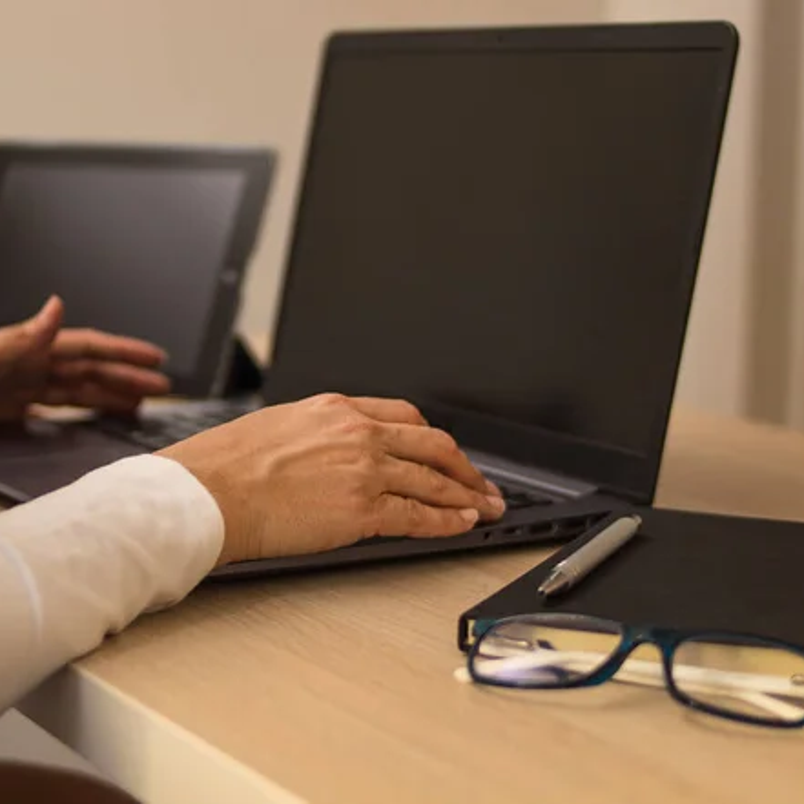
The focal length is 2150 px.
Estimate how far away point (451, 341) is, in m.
1.096
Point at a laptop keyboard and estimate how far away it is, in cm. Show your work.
Position in the image: (234, 411)
Edges: (103, 422), (551, 498)
Span in pixels = √((551 - 103)² + (498 - 422)²) = 454 px
True span ≈ 24.7 cm
Distance = focal length · true span / span in pixels = 2150 · 24.7 / 454 = 117.0 cm
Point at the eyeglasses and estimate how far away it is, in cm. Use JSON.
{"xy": [662, 662], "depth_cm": 76.1}
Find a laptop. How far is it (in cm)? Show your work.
Position in the image: (498, 259)
Edges: (318, 566), (635, 30)
Span in pixels = √((635 - 318)² + (566 - 30)²) = 623 px
True span ≈ 30.8 cm
Distance = focal length · true span / span in pixels = 2150 · 30.8 / 623 = 106.3 cm
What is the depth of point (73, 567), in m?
0.817
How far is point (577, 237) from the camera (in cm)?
103.0
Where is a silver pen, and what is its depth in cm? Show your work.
Position in the image: (589, 555)
Edges: (540, 593), (639, 518)
Span in pixels = √((639 - 540)² + (593 - 518)²) = 124 px
True span ≈ 4.8 cm
Distance = focal length · true span / span in pixels = 2150 · 4.8 / 124 = 83.2 cm
